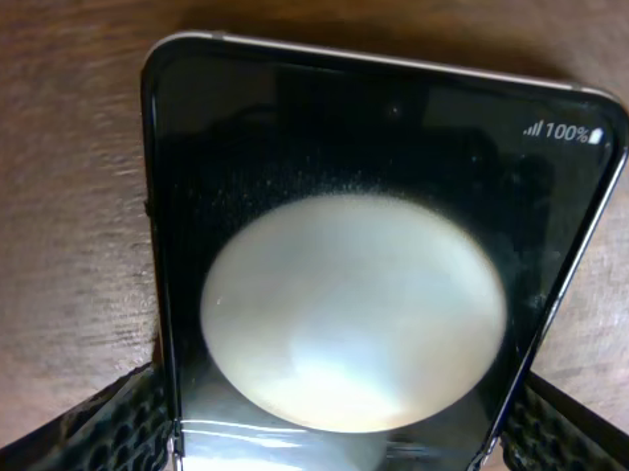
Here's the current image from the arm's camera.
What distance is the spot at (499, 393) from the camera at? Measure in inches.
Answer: Roughly 3.4 inches from the viewpoint.
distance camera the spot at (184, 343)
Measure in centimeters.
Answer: Its depth is about 8.6 centimeters.
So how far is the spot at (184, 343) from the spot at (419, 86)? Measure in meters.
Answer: About 0.064 meters.
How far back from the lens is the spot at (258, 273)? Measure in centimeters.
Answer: Around 7.6 centimeters.
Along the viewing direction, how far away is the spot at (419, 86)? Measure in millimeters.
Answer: Somewhere near 63 millimeters.
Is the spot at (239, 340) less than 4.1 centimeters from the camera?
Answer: no
